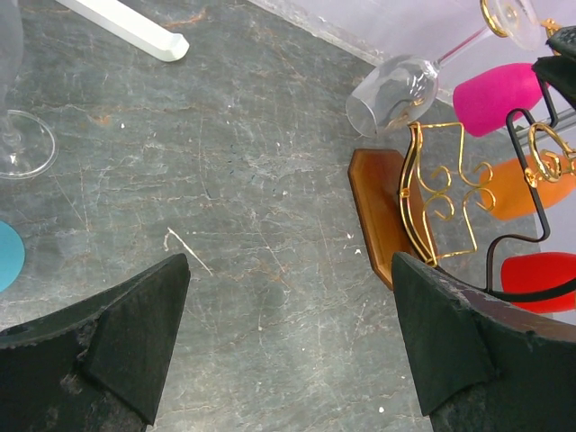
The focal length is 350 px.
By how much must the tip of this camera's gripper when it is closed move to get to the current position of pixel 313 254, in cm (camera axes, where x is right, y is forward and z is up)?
(2.8, 30.3, -3.1)

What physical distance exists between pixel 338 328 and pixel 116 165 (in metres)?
0.319

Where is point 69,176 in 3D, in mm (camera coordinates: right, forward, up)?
(-217, 338, 37)

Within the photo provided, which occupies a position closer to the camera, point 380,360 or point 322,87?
point 380,360

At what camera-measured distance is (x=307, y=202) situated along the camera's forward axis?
469mm

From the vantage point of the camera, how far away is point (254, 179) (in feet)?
1.439

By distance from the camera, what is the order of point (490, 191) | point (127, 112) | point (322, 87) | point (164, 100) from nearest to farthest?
point (127, 112)
point (164, 100)
point (490, 191)
point (322, 87)

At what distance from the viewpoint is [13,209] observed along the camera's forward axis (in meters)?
0.309

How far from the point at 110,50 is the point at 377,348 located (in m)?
0.486

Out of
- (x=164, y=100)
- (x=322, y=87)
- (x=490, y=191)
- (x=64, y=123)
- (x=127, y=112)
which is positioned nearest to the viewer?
(x=64, y=123)

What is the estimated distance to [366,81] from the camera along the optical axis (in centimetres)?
37.6

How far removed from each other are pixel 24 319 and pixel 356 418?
36.3 centimetres

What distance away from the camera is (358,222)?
50.5cm

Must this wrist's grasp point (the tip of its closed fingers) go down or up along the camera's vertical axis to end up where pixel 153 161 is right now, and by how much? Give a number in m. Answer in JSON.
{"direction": "up", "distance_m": 0.078}

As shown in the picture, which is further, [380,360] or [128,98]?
[380,360]

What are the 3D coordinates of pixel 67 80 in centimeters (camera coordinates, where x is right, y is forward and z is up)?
(-23.5, 36.1, 14.0)

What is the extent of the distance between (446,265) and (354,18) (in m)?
0.422

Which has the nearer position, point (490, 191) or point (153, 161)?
point (153, 161)

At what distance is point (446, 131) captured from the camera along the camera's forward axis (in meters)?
0.684

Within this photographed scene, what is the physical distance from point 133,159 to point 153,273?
0.953 feet

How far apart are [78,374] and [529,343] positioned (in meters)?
0.090

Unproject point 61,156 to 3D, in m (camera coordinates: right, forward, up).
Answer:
(-0.226, 0.339, 0.058)

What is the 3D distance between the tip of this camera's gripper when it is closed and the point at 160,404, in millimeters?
264

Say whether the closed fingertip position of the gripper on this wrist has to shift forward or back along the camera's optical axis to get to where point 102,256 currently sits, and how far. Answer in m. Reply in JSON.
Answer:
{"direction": "forward", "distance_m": 0.183}

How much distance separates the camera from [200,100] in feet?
1.415

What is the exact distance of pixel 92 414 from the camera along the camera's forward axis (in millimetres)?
81

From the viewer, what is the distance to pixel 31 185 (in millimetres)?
320
